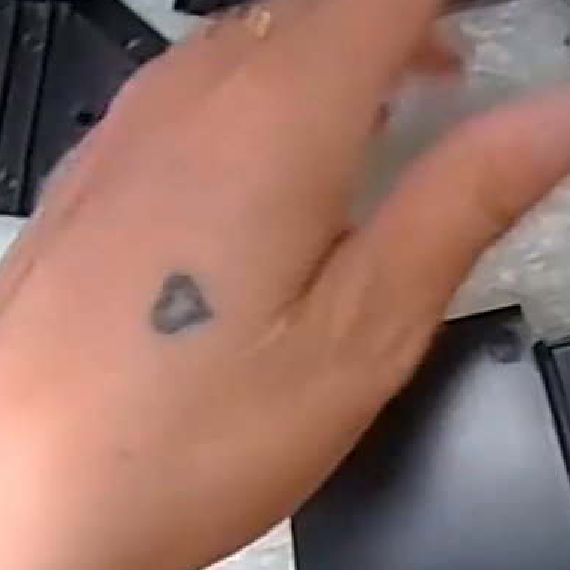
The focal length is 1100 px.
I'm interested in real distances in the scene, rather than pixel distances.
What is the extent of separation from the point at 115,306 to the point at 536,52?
160mm

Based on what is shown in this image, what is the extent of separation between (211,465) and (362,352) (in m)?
0.028

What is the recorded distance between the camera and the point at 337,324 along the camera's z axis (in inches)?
6.30

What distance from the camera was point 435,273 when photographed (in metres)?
0.170

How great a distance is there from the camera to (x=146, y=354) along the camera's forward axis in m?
0.151

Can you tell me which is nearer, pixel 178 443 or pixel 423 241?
pixel 178 443

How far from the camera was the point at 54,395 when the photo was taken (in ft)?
0.495

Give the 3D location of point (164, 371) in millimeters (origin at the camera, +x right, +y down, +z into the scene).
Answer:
(-16, 12, 150)

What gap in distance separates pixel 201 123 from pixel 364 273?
0.108ft

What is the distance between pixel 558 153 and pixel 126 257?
0.071 meters

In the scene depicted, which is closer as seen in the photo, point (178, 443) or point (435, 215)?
point (178, 443)

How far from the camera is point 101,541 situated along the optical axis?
149mm

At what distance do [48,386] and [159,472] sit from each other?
0.019m

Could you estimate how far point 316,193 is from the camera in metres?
0.161

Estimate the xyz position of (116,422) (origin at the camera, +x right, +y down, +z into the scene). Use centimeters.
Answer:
(-2.2, 1.8, 14.9)

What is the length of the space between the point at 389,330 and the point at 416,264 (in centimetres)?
1.1

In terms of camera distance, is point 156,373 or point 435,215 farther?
point 435,215

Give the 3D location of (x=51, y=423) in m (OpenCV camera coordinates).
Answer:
(-0.031, 0.019, 0.149)

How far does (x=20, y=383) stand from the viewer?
15.4 centimetres

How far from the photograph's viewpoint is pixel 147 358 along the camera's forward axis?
15.0cm

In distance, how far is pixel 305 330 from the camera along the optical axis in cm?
15.6
